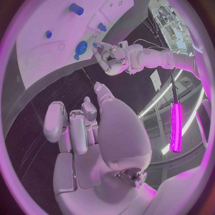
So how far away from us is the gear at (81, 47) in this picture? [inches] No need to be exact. 8 in
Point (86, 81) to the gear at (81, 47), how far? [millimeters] 756 mm
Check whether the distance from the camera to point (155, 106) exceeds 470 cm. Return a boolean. False
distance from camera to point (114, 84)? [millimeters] 999 mm
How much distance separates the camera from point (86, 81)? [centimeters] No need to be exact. 92 cm
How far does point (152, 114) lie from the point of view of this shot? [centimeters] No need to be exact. 249 cm
